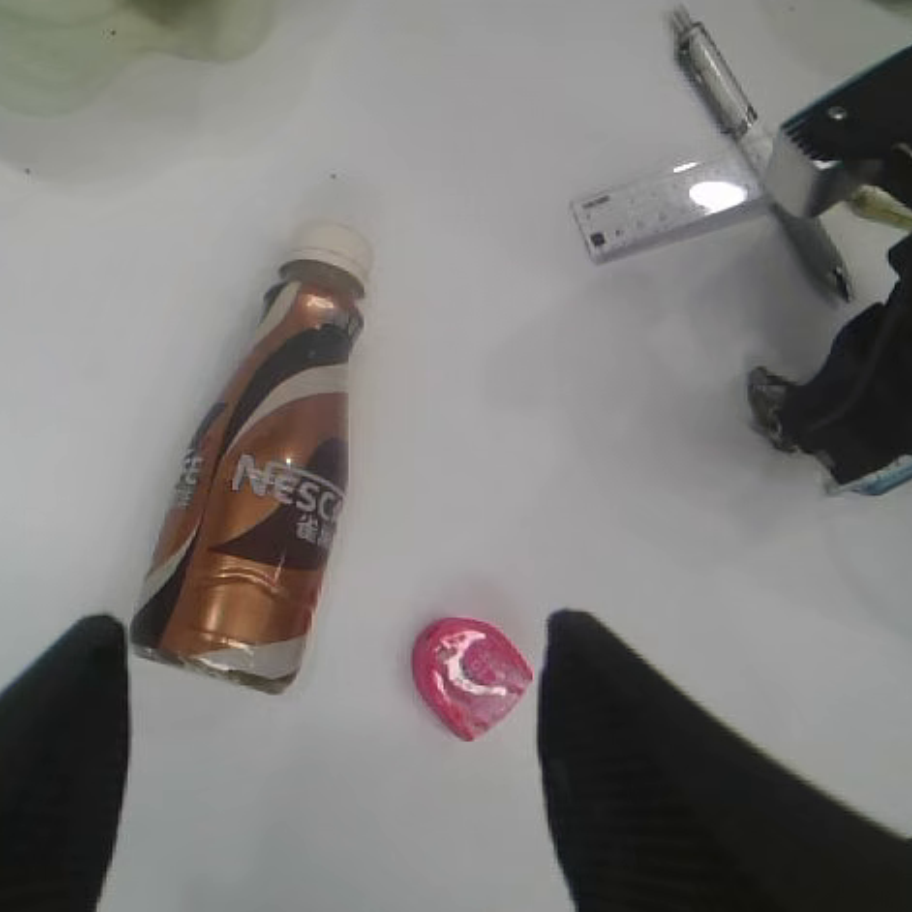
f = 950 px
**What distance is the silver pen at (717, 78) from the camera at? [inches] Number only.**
16.2

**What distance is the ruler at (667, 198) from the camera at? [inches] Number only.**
16.0

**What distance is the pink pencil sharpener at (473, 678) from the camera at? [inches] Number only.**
13.6

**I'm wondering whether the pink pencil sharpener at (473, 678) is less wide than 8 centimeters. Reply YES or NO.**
YES.

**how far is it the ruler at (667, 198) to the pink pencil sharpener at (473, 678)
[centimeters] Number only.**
21.8

